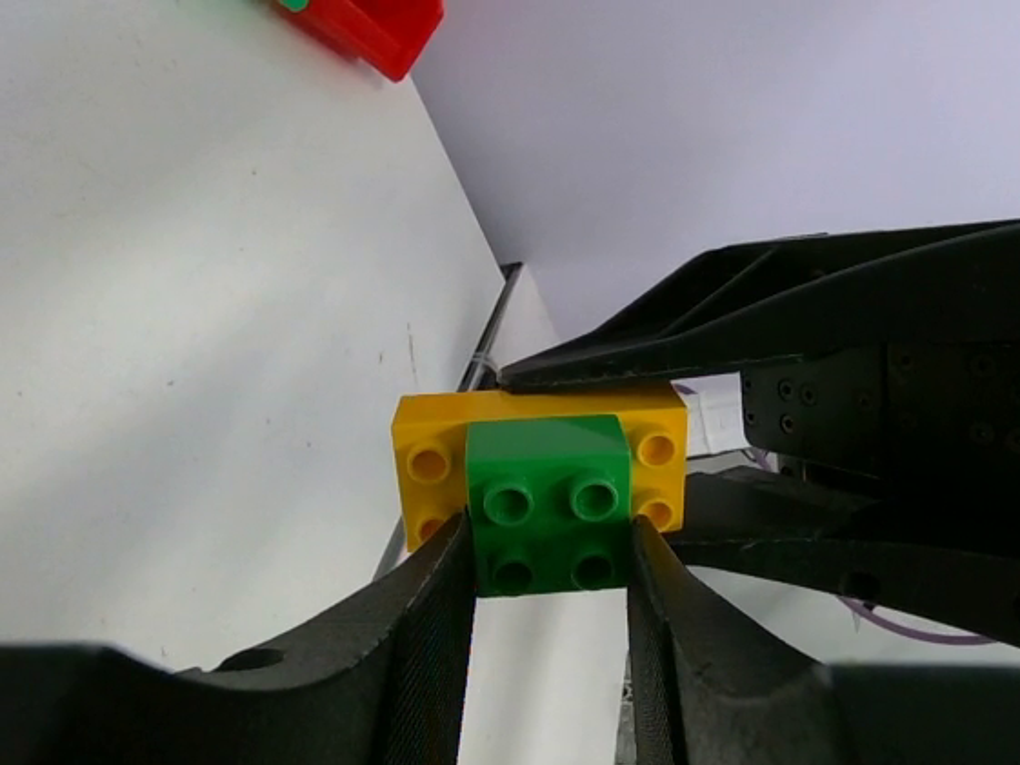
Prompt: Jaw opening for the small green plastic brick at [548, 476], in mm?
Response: 31

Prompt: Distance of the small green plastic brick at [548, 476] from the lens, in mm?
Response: 138

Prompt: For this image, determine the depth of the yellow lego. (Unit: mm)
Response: 150

